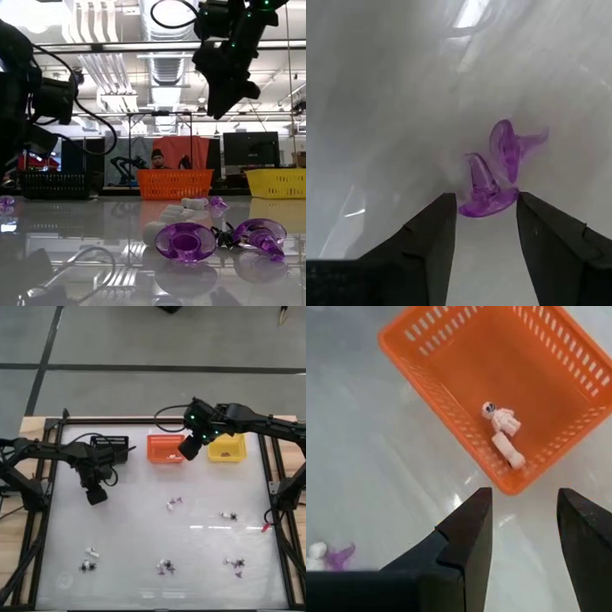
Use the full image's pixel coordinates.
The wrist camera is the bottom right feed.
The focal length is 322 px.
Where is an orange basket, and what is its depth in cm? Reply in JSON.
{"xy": [577, 350], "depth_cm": 23.5}
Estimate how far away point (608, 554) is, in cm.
7.0
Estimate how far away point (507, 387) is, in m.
0.274
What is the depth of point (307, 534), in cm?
28.5
